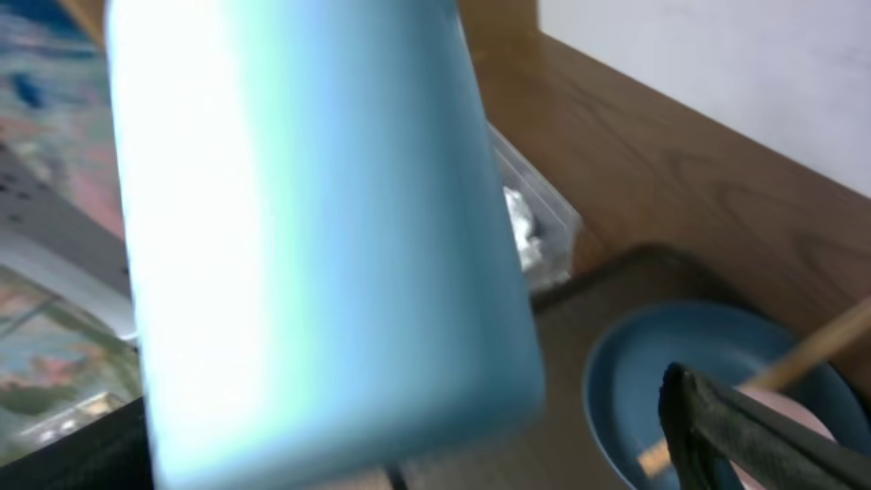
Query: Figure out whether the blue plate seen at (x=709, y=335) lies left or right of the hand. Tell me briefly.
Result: Right, I think.
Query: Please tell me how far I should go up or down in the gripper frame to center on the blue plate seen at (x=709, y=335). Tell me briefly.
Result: It's 0.188 m down.
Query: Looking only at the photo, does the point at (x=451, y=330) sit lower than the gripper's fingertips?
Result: No.
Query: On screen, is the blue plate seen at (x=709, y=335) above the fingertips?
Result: Yes.
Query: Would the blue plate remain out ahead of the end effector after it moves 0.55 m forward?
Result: no
